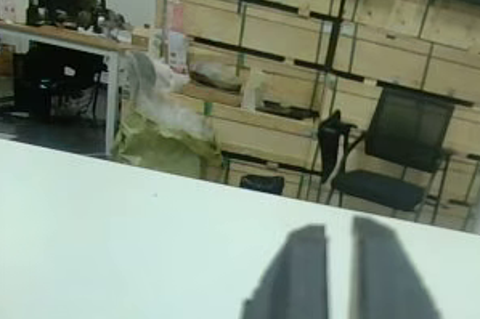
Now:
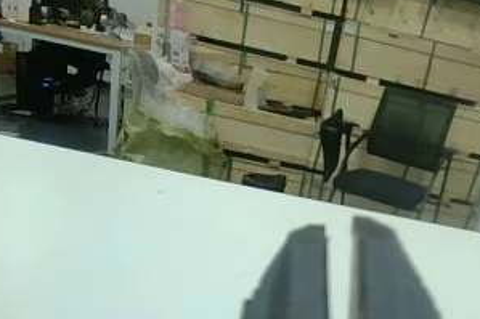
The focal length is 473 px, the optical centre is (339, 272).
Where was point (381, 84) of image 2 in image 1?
[378, 84]
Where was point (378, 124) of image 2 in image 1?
[376, 125]
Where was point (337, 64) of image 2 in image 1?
[335, 65]
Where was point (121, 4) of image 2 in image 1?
[118, 5]
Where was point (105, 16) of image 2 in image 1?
[102, 18]
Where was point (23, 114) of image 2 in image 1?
[20, 116]
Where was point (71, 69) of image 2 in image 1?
[68, 71]
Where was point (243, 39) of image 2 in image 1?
[240, 40]
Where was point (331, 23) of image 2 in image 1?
[328, 24]
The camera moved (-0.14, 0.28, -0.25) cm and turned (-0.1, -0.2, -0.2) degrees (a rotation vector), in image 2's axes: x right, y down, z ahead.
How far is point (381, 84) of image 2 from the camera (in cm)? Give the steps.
In image 1: (378, 84)
Lens distortion: small
Corrected for the turn = (378, 84) rotated by (0.1, 0.2, 0.2) degrees = (380, 83)
Shift in x = 380 − 381 = -1 px, too small to triangulate
Estimated depth ≈ 280.5 cm
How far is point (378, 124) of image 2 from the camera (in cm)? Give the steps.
In image 1: (376, 125)
Lens distortion: small
Corrected for the turn = (376, 125) rotated by (0.1, 0.2, 0.2) degrees = (378, 124)
Shift in x = 378 − 378 = 0 px, too small to triangulate
Estimated depth ≈ 255.2 cm
